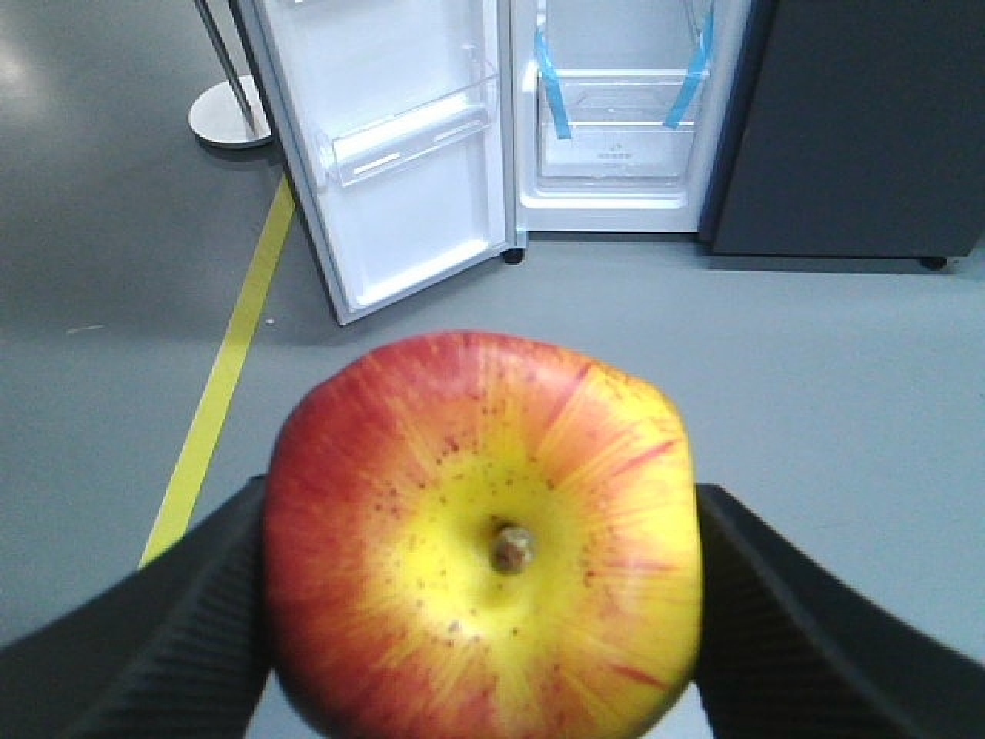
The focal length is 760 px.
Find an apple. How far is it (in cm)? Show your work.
Position in the image: (484, 547)
Edge pixels: (263, 535), (697, 535)
Apparent size = 697 - 263 = 434 px
Physical size ≈ 5.6 cm
Depth = focal length · physical size / apparent size = 760 · 5.6 / 434 = 9.8 cm
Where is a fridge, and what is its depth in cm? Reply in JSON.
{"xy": [447, 130], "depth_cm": 116.6}
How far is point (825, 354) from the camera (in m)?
1.359
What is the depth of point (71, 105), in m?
1.972
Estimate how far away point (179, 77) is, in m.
2.023
